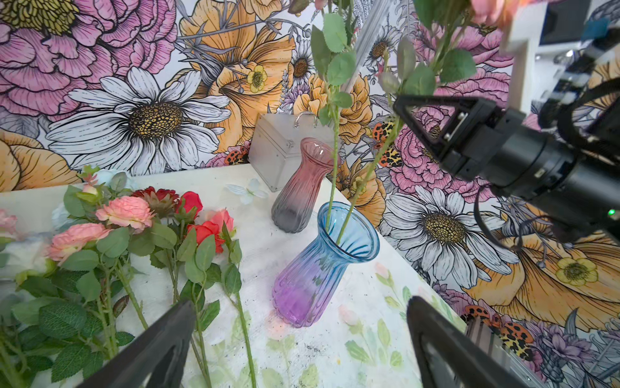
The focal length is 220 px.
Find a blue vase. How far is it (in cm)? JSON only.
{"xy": [306, 283], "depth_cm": 35.2}
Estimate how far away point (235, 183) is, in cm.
62.5
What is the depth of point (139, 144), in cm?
48.8
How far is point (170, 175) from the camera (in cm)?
55.5
